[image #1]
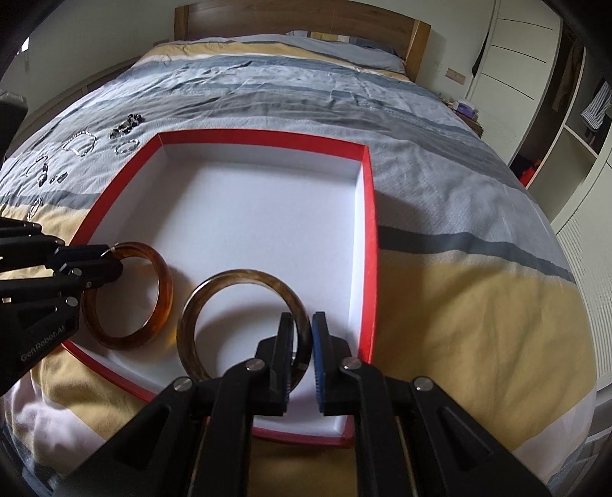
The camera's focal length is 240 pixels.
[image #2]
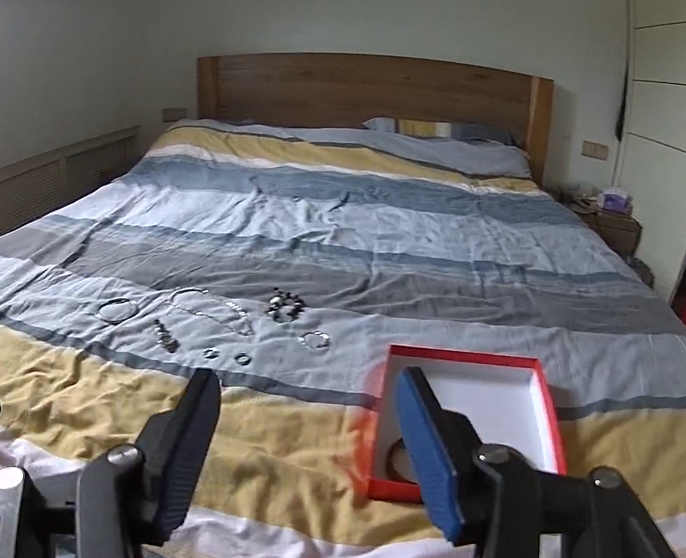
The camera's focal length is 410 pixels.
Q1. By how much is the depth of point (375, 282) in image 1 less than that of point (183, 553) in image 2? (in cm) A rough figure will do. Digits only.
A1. 16

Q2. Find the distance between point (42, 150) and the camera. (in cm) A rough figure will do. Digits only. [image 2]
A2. 141

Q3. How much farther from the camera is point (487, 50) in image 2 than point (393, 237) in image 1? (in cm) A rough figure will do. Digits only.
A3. 154

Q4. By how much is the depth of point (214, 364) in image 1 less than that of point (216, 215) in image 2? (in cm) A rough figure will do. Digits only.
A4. 88

